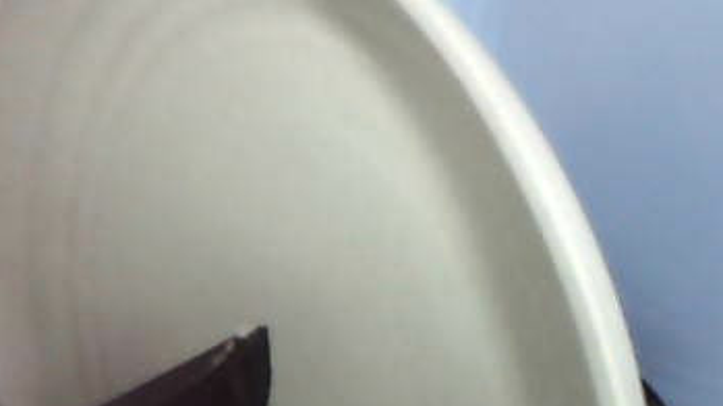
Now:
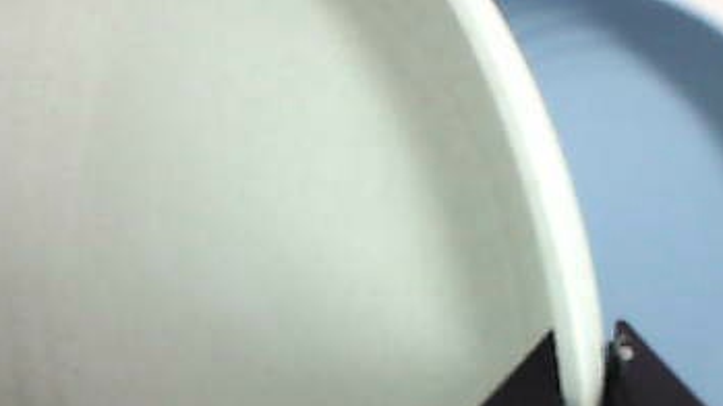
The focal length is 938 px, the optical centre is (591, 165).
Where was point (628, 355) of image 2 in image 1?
on the gripper
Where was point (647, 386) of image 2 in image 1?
on the gripper
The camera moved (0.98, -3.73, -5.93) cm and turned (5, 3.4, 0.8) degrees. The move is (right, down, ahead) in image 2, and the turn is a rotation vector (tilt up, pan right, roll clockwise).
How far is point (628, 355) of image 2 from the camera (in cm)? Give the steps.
In image 1: it moves with the camera, so can't triangulate
Estimated depth ≈ 11.7 cm
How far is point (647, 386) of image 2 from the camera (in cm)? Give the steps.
In image 1: it moves with the camera, so can't triangulate
Estimated depth ≈ 10.9 cm
